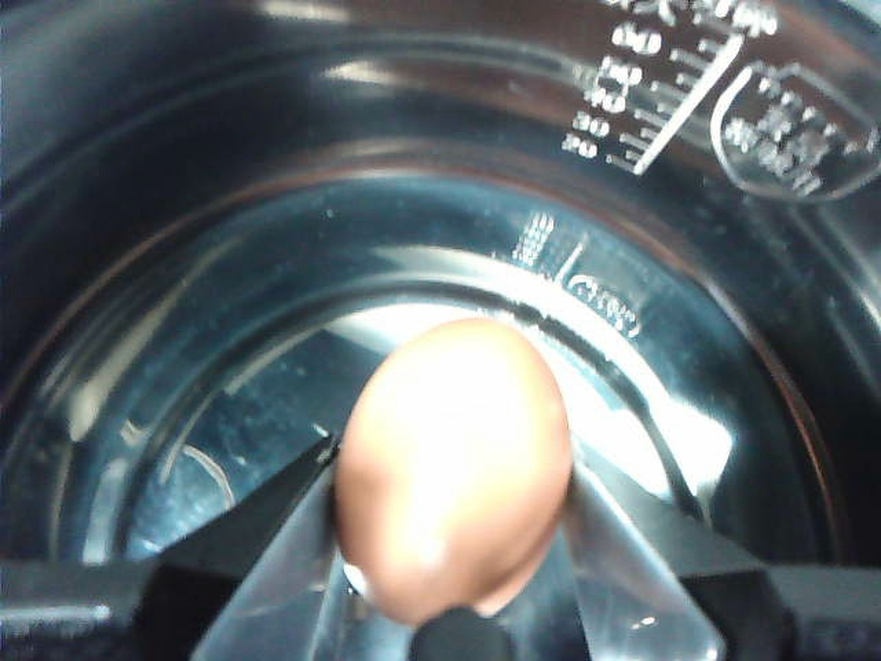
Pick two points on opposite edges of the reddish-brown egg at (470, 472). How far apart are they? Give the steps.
Actual size ≈ 4.2 cm
Edge pixels: (336, 472), (571, 472)
Apparent size = 571 - 336 = 235 px
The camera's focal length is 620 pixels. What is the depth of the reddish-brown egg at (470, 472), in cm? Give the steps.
Depth = focal length × actual size / apparent size = 620 × 4.2 / 235 = 11.1 cm
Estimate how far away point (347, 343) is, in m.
0.172
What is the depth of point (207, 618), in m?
0.080
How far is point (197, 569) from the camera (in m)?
0.079
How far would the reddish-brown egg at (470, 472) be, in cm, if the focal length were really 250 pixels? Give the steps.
Depth = focal length × actual size / apparent size = 250 × 4.2 / 235 = 4.5 cm
